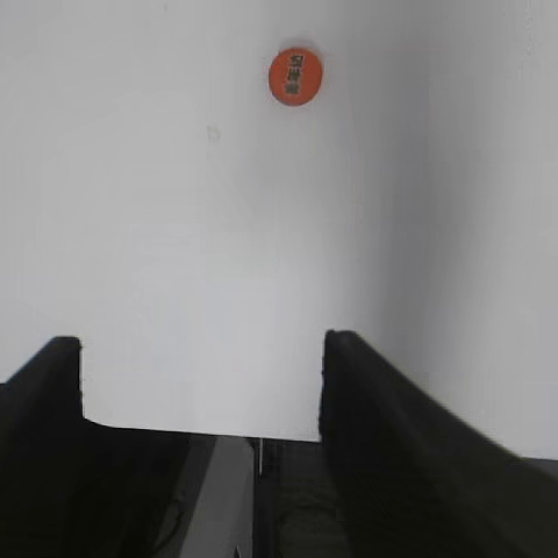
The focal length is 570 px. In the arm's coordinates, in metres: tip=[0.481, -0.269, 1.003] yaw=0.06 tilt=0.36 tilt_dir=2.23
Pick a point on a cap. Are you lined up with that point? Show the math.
Cap: pixel (297, 76)
Where the gripper would land: (273, 253)
Gap right in the picture ≈ 0.012 m
Gap up in the picture ≈ 0.099 m
Picture right, in the arm's axes = (cos(yaw), sin(yaw)) = (cos(0.06), sin(0.06)) = (0.998, 0.060)
Picture up, in the arm's axes = (-sin(yaw), cos(yaw)) = (-0.060, 0.998)
Move = gap right · picture right + gap up · picture up = 0.012 · (0.998, 0.060) + 0.099 · (-0.060, 0.998) = (0.006, 0.100) m
Target = tip + move = (0.481, -0.269) + (0.006, 0.100) = (0.487, -0.169) m
Distance to move = √(0.006² + 0.100²) = 0.100 m
Lined up (within 0.02 m)? 0.100 ≥ 0.02, so no
